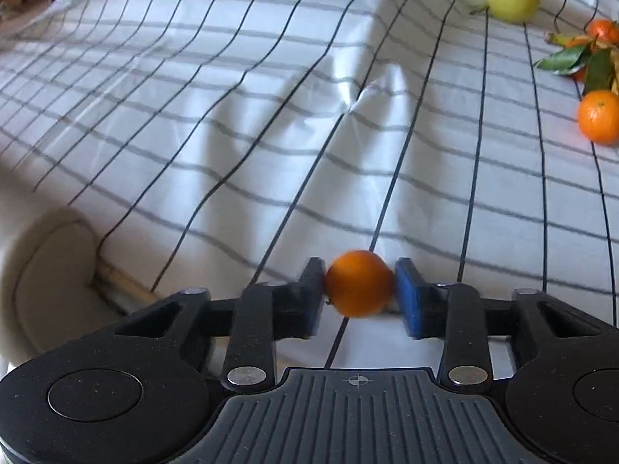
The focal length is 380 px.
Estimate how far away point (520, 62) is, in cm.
32.9
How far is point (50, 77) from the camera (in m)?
0.297
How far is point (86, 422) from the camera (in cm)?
3.9
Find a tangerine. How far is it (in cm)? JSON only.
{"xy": [359, 285], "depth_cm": 12.5}
